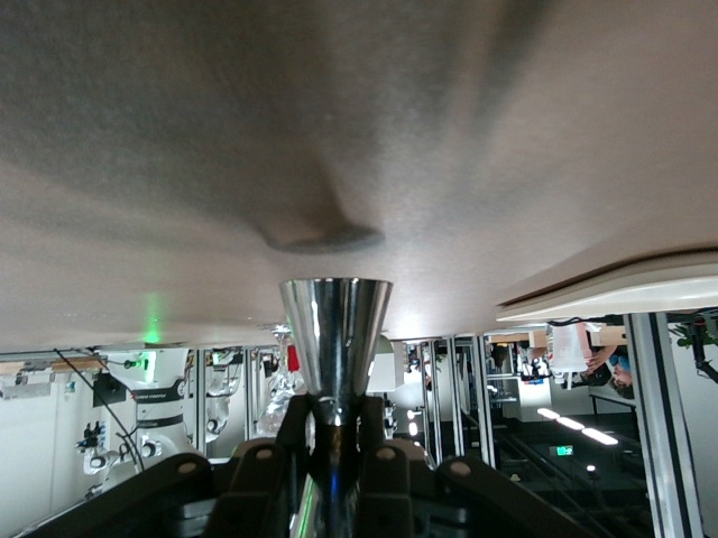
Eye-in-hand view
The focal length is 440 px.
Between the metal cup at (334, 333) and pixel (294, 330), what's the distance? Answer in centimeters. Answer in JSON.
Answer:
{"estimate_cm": 1.8}
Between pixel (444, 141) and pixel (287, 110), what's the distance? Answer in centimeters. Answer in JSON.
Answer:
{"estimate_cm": 3.0}
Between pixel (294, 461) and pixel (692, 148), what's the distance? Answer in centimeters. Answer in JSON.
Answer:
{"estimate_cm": 12.5}
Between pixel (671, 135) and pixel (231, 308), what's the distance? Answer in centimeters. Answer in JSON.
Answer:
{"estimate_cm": 30.6}
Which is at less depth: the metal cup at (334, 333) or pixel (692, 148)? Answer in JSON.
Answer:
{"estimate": "pixel (692, 148)"}
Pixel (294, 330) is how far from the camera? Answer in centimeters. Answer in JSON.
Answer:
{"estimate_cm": 15.0}
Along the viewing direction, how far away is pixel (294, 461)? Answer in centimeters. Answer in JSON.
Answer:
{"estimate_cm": 12.6}
